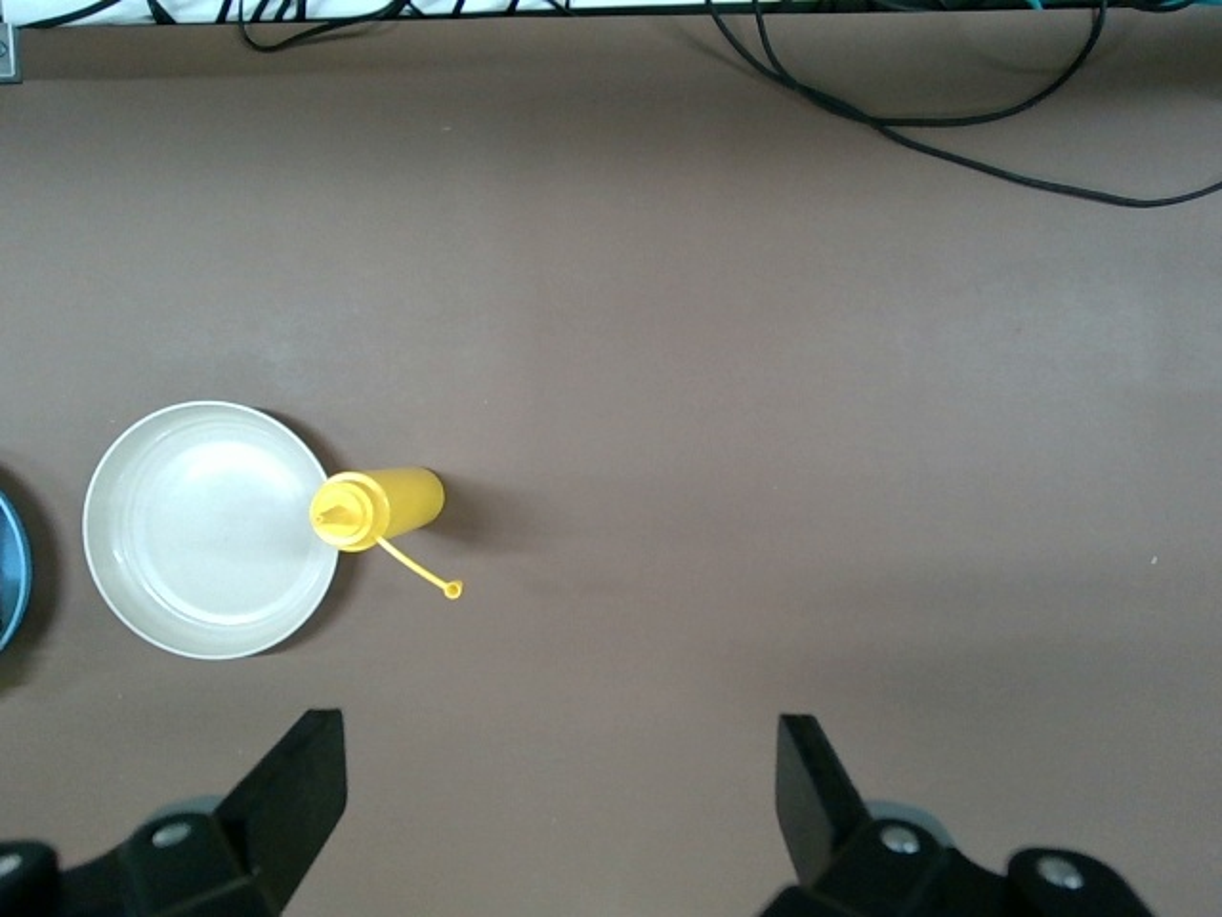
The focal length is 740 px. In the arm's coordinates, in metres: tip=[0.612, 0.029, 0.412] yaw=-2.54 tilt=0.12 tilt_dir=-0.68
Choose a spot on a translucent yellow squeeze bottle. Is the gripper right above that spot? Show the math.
Translucent yellow squeeze bottle: pixel (358, 507)
Going straight down, the gripper lands at: (615, 536)
Error right in the picture: about -0.147 m
Error up in the picture: about 0.034 m
Picture right, in the arm's axes = (cos(yaw), sin(yaw)) = (cos(-2.54), sin(-2.54)) = (-0.824, -0.566)
Picture up, in the arm's axes = (-sin(yaw), cos(yaw)) = (0.566, -0.824)
Move = error right * picture right + error up * picture up = -0.147 * (-0.824, -0.566) + 0.034 * (0.566, -0.824) = (0.140, 0.055) m
Goal = tip + move = (0.612, 0.029) + (0.140, 0.055) = (0.752, 0.084) m
Length of the move = sqrt(0.140^2 + 0.055^2) = 0.150 m
Lined up (within 0.02 m)? 0.150 >= 0.02, so no
